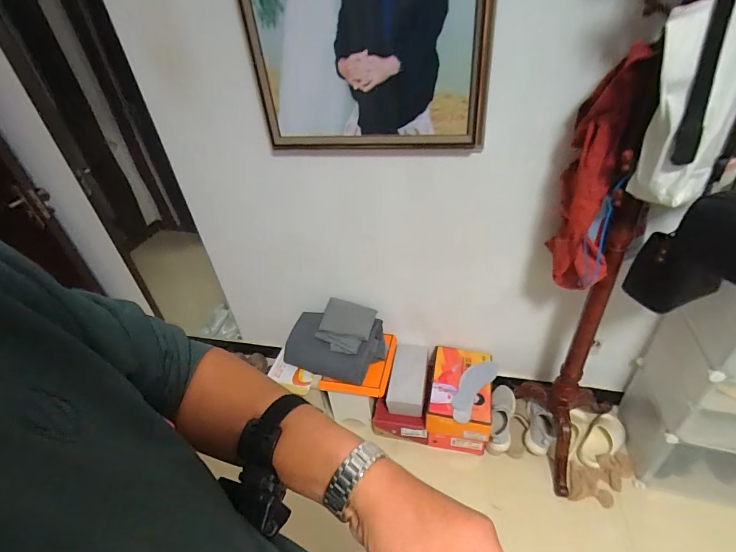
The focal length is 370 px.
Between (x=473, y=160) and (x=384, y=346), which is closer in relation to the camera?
(x=473, y=160)

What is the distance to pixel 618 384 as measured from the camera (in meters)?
1.436

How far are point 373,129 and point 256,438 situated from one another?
127.2 centimetres

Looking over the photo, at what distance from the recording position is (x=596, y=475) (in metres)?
1.324

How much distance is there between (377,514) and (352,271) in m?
1.341

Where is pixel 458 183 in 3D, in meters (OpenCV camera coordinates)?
(0.300, -0.308, 1.243)

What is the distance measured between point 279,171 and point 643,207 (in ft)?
3.615

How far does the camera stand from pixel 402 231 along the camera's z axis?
1.456 metres

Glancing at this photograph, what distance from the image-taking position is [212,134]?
4.354 ft

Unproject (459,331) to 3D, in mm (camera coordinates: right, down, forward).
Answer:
(380, 232, 1563)

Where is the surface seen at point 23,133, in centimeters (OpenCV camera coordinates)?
(-131.3, -54.6, 143.3)

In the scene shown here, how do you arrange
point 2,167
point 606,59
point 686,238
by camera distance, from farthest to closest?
1. point 2,167
2. point 606,59
3. point 686,238

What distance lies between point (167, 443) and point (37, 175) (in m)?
1.819

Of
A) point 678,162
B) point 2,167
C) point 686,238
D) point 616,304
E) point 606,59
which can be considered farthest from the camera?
point 2,167

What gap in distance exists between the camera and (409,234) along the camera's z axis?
1.458 m

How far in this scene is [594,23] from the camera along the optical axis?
3.038 feet

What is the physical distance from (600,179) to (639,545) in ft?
3.758

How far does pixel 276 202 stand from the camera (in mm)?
1472

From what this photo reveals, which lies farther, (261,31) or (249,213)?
(249,213)

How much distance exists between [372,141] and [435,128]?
0.637 feet

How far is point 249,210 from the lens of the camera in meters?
1.541

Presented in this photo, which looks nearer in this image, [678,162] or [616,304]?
[678,162]

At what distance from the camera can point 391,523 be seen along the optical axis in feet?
0.877
